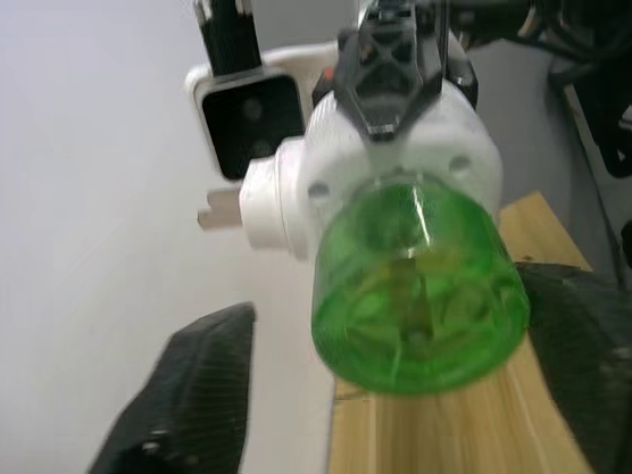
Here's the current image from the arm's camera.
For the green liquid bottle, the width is 45 mm.
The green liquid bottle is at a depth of 94 mm.
